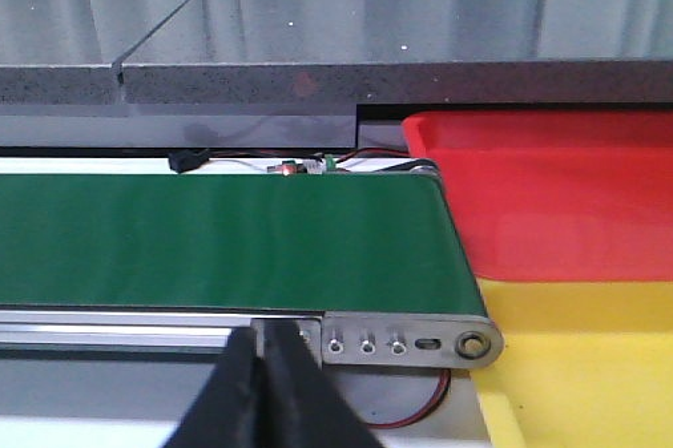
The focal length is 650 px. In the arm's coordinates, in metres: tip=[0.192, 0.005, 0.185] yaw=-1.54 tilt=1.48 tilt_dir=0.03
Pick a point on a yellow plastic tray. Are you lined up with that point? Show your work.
Yellow plastic tray: at (584, 391)
Spot straight below the gripper: below the image
Gap right in the image ≈ 0.159 m
Gap up in the image ≈ 0.178 m
Image right, in the arm's axes = (cos(yaw), sin(yaw)) = (cos(-1.54), sin(-1.54)) = (0.031, -1.000)
Image up, in the arm's axes = (-sin(yaw), cos(yaw)) = (1.000, 0.031)
Move = gap right × image right + gap up × image up = 0.159 × (0.031, -1.000) + 0.178 × (1.000, 0.031) = (0.183, -0.153) m
Goal = tip + move = (0.192, 0.005) + (0.183, -0.153) = (0.375, -0.148) m
Length of the move = √(0.183² + (-0.153)²) = 0.239 m
Lined up (within 0.02 m)? 0.239 ≥ 0.02, so no
